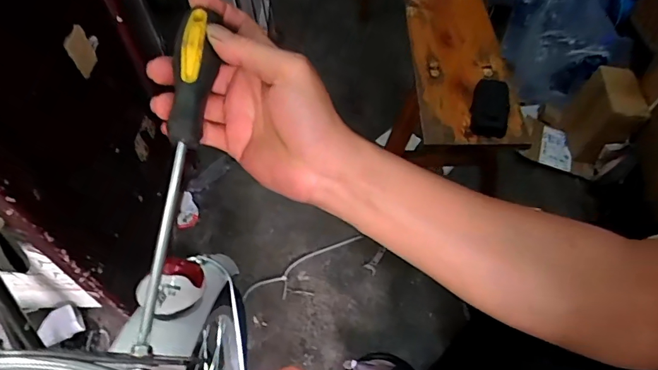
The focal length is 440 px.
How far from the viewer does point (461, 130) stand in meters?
0.667

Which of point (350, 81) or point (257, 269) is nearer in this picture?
point (257, 269)

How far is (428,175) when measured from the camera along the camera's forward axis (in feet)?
1.034

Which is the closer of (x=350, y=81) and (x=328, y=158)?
(x=328, y=158)

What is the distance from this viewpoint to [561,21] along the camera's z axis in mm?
1108

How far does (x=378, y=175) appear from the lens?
0.303m

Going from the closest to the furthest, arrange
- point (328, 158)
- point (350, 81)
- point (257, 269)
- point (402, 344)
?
1. point (328, 158)
2. point (402, 344)
3. point (257, 269)
4. point (350, 81)

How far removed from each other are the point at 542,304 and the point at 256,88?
0.250m

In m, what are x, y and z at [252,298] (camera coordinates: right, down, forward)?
(-0.160, 0.239, 0.926)

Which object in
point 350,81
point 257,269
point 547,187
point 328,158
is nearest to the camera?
point 328,158

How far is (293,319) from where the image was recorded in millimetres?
902

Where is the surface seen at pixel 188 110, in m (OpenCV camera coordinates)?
(-0.087, -0.046, 0.272)

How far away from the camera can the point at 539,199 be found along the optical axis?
108.4cm

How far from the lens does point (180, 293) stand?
1.083ft

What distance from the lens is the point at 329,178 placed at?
299 mm

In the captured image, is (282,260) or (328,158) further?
(282,260)

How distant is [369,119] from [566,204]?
756 mm

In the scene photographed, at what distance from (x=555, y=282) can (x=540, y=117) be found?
40.70 inches

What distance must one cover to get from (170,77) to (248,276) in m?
0.742

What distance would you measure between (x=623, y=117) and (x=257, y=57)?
103.9cm

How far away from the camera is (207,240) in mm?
1032

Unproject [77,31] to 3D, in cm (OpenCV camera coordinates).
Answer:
(-37.9, -23.1, 66.4)

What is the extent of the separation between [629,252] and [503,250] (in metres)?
0.089
